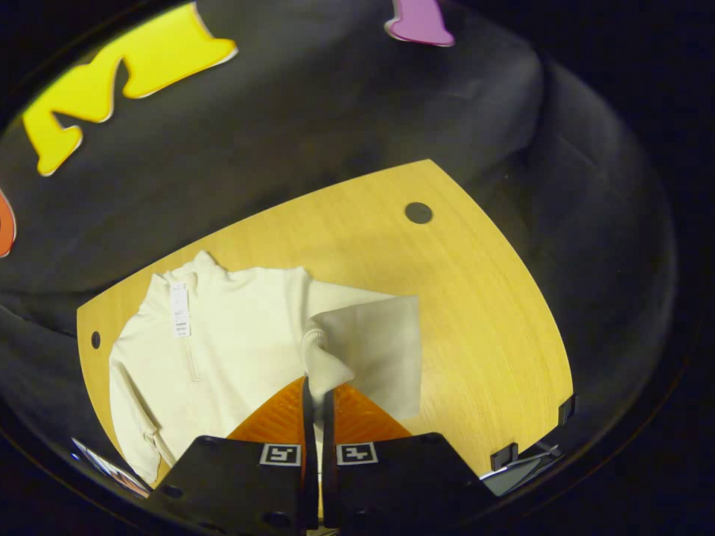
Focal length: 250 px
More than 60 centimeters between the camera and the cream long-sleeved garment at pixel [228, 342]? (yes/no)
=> no
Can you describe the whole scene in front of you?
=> A cream long-sleeved garment with a tag near its collar lies on a light wooden table, and my gripper is at one of its sleeves. Behind the table is a dark backdrop with colourful letter shapes on it, including a yellow one and a purple one.
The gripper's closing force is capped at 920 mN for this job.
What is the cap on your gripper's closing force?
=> My gripper's closing force is capped at 920 mN.
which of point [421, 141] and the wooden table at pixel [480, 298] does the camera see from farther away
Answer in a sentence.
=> Of point [421, 141] and the wooden table at pixel [480, 298], the camera is farther from point [421, 141].
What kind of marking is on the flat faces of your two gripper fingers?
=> Black-and-white square markers
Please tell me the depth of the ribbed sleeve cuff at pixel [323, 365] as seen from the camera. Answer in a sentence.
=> From the lens, the ribbed sleeve cuff at pixel [323, 365] is about 13.4 centimeters away.
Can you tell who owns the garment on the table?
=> Can't tell from the photo
